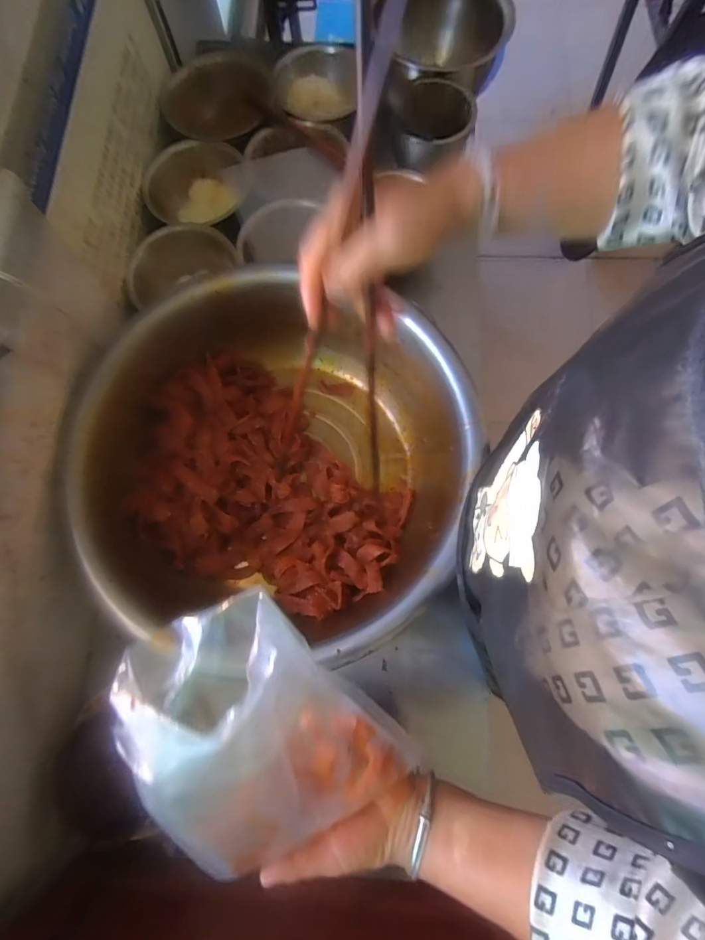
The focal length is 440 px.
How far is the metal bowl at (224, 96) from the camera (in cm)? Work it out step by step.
Opposite edges: (160, 96), (274, 96)
Real span ≈ 23.4 cm
Apparent span = 274 − 160 = 114 px
Depth = focal length × real span ÷ apparent span = 440 × 23.4 ÷ 114 = 90.3 cm
